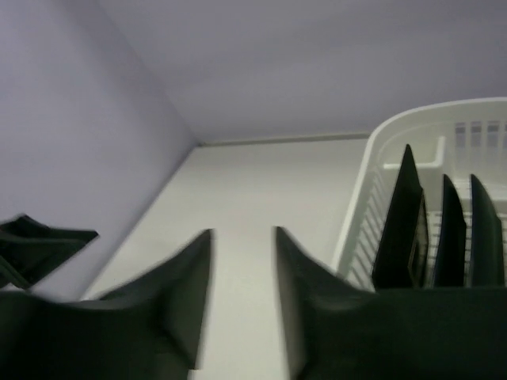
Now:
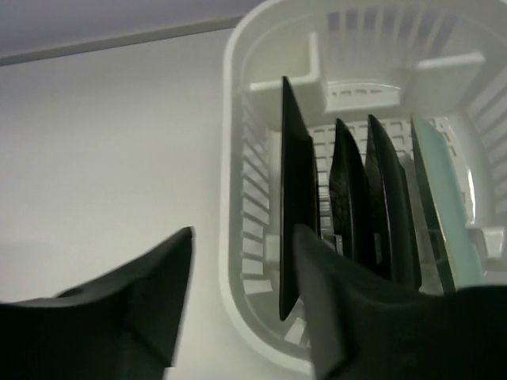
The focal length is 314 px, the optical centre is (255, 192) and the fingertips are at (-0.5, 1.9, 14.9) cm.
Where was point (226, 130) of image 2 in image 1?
[355, 196]
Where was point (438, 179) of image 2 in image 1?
out of view
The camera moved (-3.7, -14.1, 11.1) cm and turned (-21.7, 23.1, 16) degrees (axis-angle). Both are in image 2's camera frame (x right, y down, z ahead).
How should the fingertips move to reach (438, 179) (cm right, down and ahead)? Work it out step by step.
Match in image 1: out of view, so can't triangulate
Depth by eye ≈ 29.6 cm
Right of the camera ≈ 17.5 cm
Down from the camera ≈ -1.2 cm
Offset = (right, down, depth) - fingertips = (17.5, -1.2, 29.6) - (-0.5, 1.9, 14.9) = (18.0, -3.1, 14.7) cm
If I closed now, would that point be between the fingertips? no
